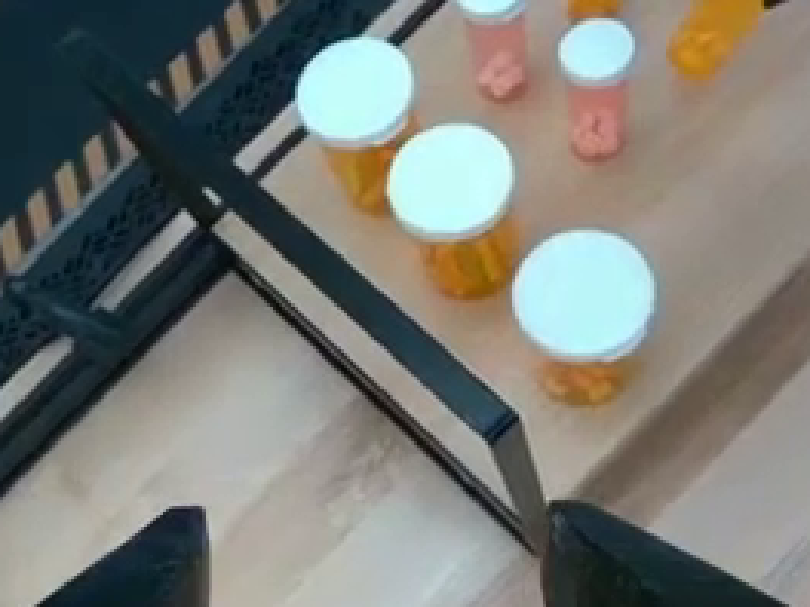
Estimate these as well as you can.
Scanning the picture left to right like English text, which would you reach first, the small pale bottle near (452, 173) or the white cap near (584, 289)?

The small pale bottle

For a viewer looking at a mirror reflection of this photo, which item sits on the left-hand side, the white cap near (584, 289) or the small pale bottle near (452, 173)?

The white cap

